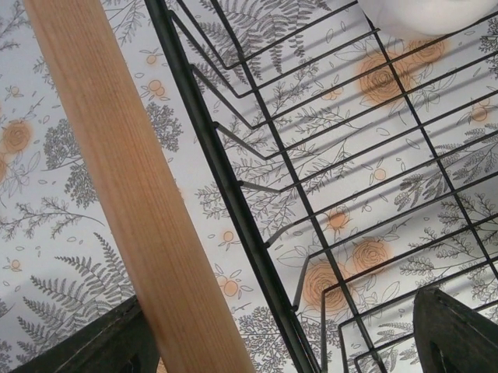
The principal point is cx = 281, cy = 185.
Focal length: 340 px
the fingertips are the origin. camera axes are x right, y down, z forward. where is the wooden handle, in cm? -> (-2.8, -1.5, -1.5)
